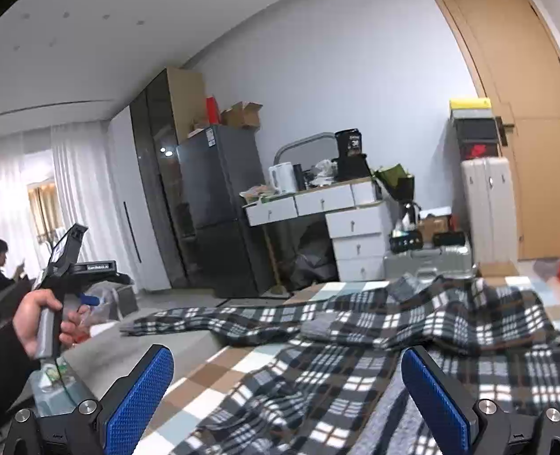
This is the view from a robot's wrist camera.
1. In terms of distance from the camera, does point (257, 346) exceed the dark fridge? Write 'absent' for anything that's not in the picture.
No.
